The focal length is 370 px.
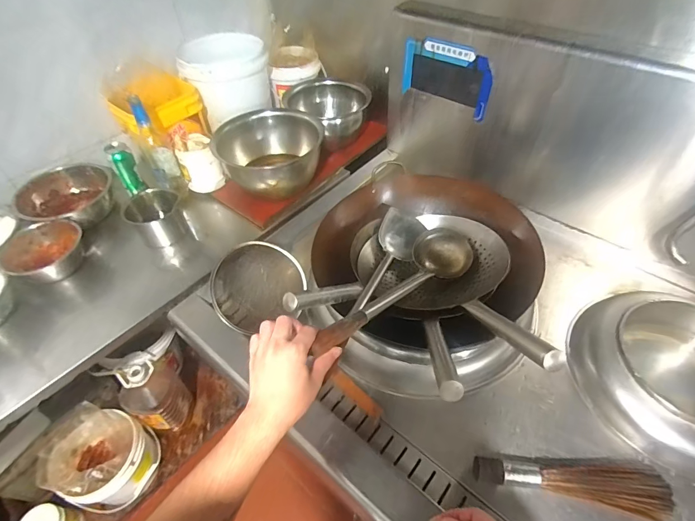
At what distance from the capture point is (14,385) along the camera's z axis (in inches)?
29.21

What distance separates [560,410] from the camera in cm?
72.4

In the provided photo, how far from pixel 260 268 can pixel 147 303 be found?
279 mm

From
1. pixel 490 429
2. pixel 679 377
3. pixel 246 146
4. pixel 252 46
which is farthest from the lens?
pixel 252 46

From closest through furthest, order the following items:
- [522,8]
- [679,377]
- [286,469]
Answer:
[679,377]
[286,469]
[522,8]

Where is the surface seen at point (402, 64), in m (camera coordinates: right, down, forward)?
(0.151, -0.539, 1.031)

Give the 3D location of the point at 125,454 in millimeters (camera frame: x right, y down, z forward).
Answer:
(-641, 558, 1081)

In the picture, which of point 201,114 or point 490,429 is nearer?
point 490,429

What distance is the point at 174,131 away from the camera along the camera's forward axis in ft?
3.49

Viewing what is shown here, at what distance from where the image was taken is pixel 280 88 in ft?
4.17

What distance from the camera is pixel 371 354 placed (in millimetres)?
771

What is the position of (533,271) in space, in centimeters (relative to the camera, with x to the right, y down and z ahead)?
(35.3, 2.2, 71.0)

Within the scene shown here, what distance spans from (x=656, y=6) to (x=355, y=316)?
7.976 ft

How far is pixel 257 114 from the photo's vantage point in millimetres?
1030

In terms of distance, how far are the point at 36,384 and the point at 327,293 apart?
605 millimetres

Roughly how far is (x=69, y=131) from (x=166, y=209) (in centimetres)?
40.3

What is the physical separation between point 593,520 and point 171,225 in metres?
1.05

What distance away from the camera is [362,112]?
115.1 cm

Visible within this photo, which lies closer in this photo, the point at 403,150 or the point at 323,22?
the point at 403,150

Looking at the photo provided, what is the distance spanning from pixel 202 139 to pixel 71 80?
0.38 m

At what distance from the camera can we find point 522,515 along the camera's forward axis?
0.61 m

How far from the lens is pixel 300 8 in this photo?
1420 millimetres
